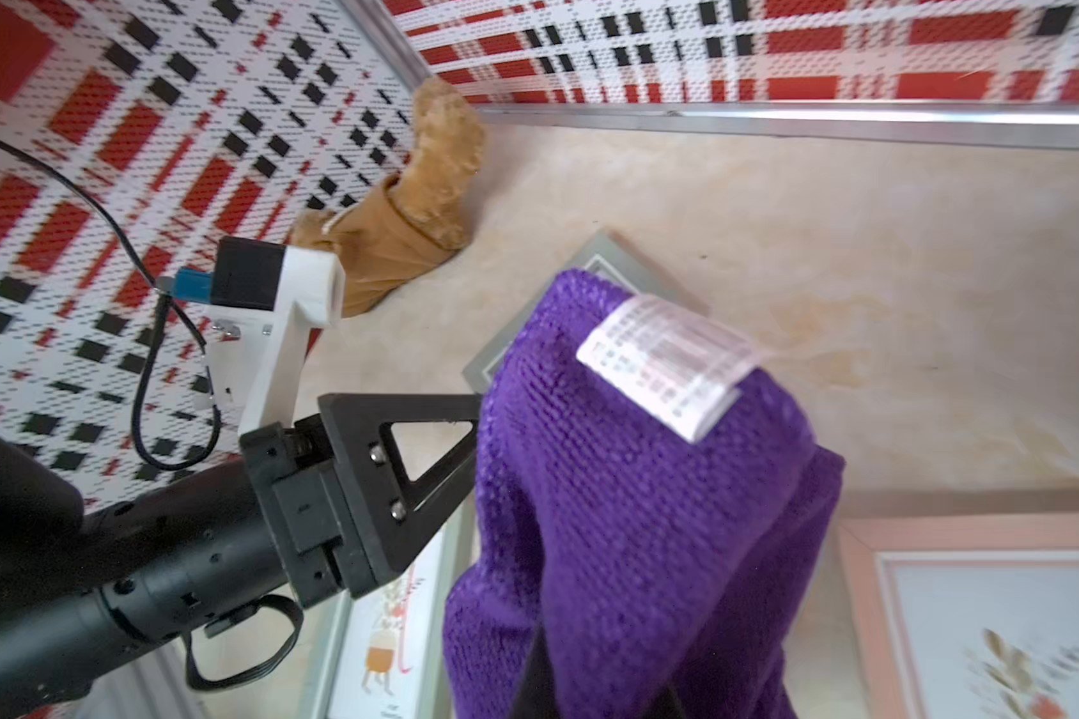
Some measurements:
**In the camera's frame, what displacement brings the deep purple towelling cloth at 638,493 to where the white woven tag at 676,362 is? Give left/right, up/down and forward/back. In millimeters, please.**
6 right, then 17 up, then 2 forward

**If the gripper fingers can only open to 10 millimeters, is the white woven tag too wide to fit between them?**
yes

